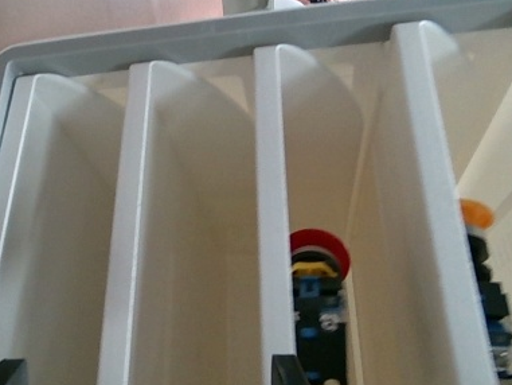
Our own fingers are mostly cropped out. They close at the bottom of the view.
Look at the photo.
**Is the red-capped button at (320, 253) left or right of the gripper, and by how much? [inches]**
Looks like 3.0 in to the right.

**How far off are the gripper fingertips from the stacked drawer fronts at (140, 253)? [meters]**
About 0.077 m.

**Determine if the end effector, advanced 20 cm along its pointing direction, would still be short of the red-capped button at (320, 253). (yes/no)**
no

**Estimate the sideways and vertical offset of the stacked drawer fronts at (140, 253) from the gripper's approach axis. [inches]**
Move the gripper 0.4 in to the left and 0.9 in up.

